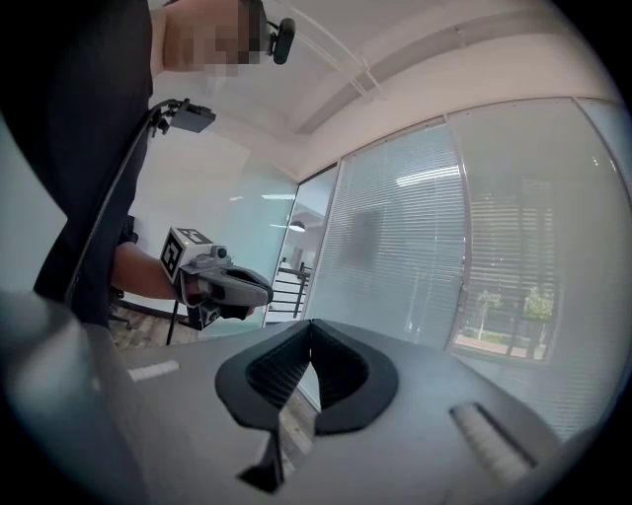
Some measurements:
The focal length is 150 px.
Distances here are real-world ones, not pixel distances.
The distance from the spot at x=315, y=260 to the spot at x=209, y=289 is 43 inches.
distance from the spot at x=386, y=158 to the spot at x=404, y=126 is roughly 12 inches
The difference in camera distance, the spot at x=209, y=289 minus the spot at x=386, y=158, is -31 inches.
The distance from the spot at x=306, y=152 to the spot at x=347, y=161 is 42 inches.
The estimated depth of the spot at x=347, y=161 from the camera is 52 inches.
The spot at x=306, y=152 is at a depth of 82 inches.
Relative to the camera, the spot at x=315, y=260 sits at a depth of 49 inches.
